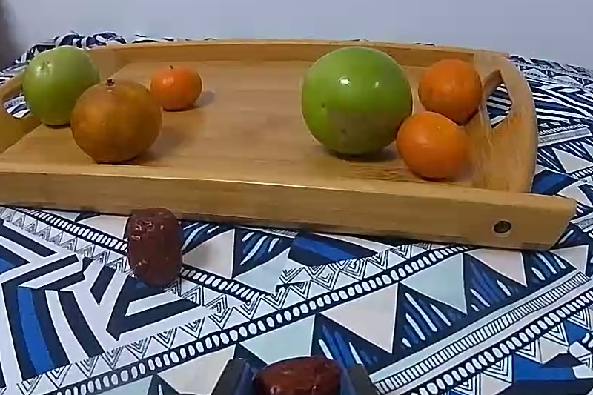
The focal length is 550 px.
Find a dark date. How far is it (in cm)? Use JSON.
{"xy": [151, 230], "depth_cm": 22.0}
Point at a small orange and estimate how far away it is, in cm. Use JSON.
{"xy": [431, 143], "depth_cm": 26.5}
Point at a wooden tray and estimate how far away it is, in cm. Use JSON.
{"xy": [242, 156], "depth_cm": 30.7}
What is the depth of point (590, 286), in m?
0.220
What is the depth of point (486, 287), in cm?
22.2
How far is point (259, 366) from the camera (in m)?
0.197
